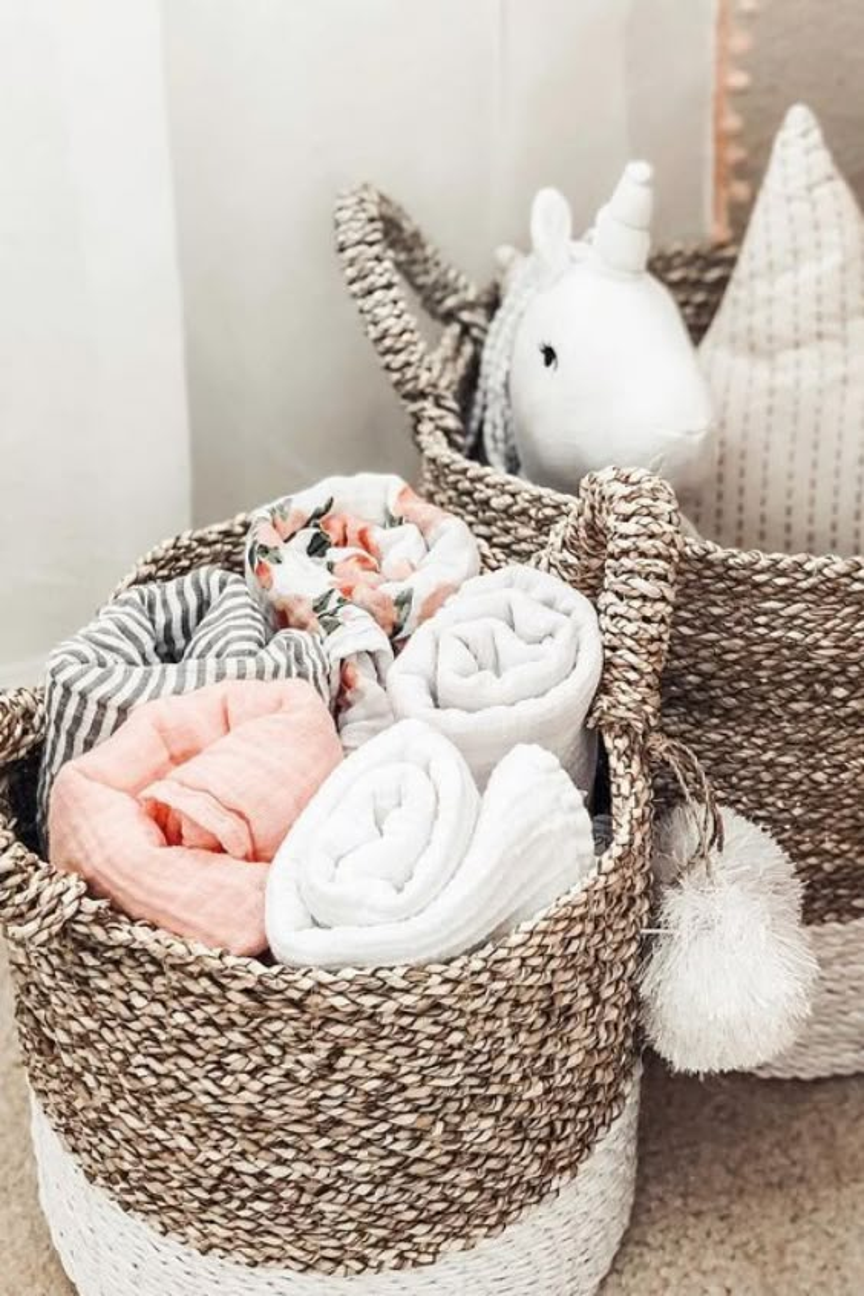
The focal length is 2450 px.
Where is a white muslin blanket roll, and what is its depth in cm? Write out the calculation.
Position in the image: (422, 855)
Edges: (265, 907), (581, 803)
Size in pixels = √((581 - 265)² + (907 - 803)²) = 333 px
Physical size ≈ 16.1 cm
Depth = focal length × physical size / size in pixels = 2450 × 16.1 / 333 = 118.5 cm
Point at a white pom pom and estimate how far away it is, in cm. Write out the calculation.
Position in the image: (725, 950)
Edges: (725, 809), (725, 1070)
Size in pixels = 1070 - 809 = 261 px
Physical size ≈ 13.5 cm
Depth = focal length × physical size / size in pixels = 2450 × 13.5 / 261 = 126.7 cm
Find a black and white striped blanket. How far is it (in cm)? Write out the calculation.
Position in the image: (164, 659)
Edges: (48, 702), (317, 634)
Size in pixels = √((317 - 48)² + (702 - 634)²) = 277 px
Physical size ≈ 14.8 cm
Depth = focal length × physical size / size in pixels = 2450 × 14.8 / 277 = 130.9 cm
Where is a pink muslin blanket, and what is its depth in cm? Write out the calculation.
Position in the image: (196, 806)
Edges: (95, 892), (319, 699)
Size in pixels = √((319 - 95)² + (892 - 699)²) = 296 px
Physical size ≈ 14.6 cm
Depth = focal length × physical size / size in pixels = 2450 × 14.6 / 296 = 120.8 cm
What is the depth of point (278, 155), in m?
1.564
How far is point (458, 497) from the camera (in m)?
1.481
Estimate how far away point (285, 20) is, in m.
1.519
